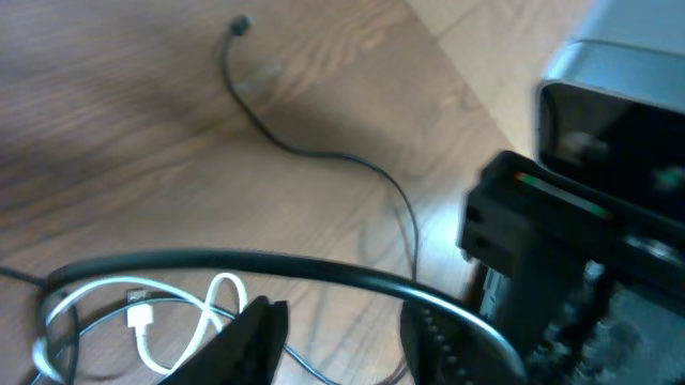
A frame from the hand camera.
Input: What distance is pixel [305, 118] from the camera at, in mm? Roughly is fine.
Output: The image puts pixel [305, 118] at a depth of 453 mm.
Input: Range to pixel [145, 327], in mm? Roughly is fine.
Output: The z-distance from the camera to pixel [145, 327] is 267 mm.
Input: Say the depth of pixel [28, 203]. In mm, please. Roughly is fine.
Output: Pixel [28, 203] lies at roughly 251 mm from the camera.
Input: How far away does pixel [139, 111] sit from the point where this was shot, in mm? Roughly is fine.
Output: Measured from the camera, pixel [139, 111] is 325 mm away.
Input: Out of pixel [72, 16] and pixel [611, 220], which one is the farther away?
Output: Of pixel [72, 16] and pixel [611, 220], the more distant from the viewpoint is pixel [72, 16].
Input: From this vantage point, how far off is pixel [380, 310], in mm? Roughly is fine.
Output: The z-distance from the camera to pixel [380, 310] is 412 mm.
Input: Measure how far pixel [28, 203] and pixel [305, 118] are from each other. In mm, please. Roughly is fine.
Output: Pixel [28, 203] and pixel [305, 118] are 290 mm apart.
